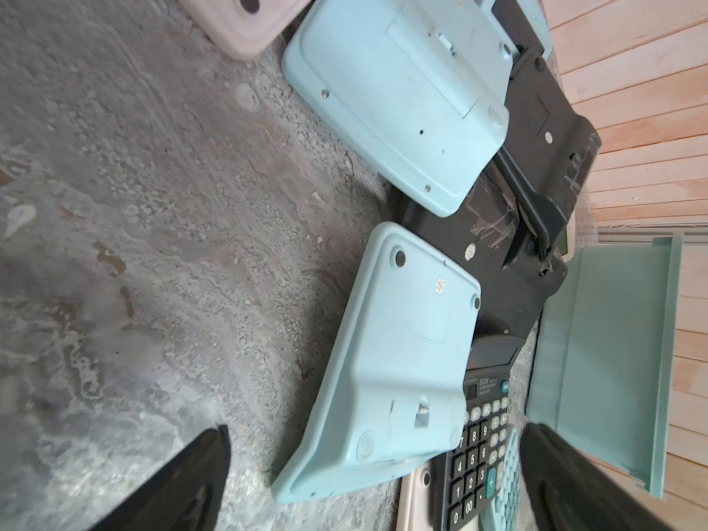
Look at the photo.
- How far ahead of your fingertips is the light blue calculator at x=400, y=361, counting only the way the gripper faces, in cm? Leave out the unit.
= 5.9
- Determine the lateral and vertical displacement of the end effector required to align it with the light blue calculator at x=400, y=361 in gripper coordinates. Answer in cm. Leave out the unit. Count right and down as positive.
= (+1.3, +2.7)
